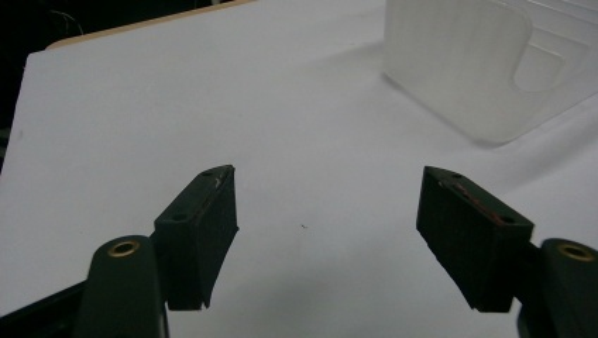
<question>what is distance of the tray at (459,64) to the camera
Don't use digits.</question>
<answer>Two hundred five millimetres</answer>
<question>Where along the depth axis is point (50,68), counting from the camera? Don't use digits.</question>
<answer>Three hundred twenty-eight millimetres</answer>
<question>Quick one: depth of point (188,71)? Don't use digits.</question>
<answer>Three hundred twelve millimetres</answer>
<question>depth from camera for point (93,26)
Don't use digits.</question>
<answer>One thousand four hundred seventy-two millimetres</answer>
